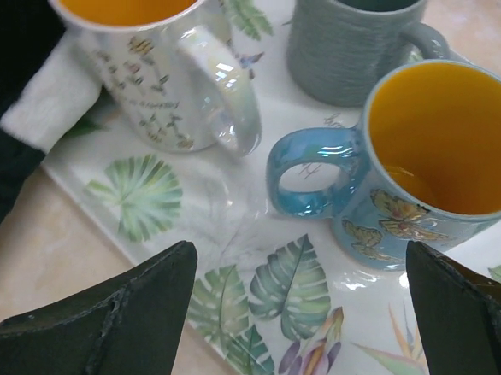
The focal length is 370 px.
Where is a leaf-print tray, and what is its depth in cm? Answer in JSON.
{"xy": [304, 318], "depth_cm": 24.4}
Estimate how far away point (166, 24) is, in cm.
17.6
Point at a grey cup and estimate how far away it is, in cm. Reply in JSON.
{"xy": [355, 36], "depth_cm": 24.5}
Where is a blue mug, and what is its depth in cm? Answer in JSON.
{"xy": [440, 157], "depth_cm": 23.8}
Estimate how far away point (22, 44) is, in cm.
20.1
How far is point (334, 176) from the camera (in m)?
0.28
